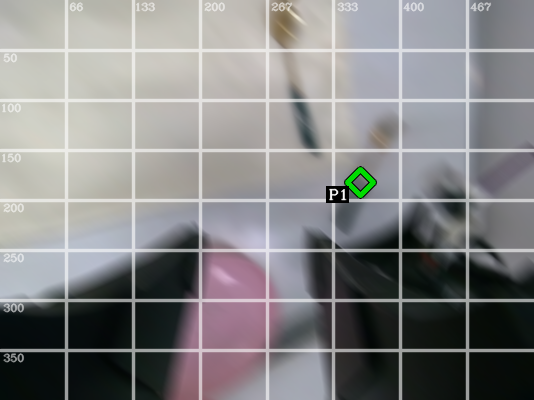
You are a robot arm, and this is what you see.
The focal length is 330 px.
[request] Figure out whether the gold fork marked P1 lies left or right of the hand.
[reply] right
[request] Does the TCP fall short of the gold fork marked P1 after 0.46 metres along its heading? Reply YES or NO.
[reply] NO
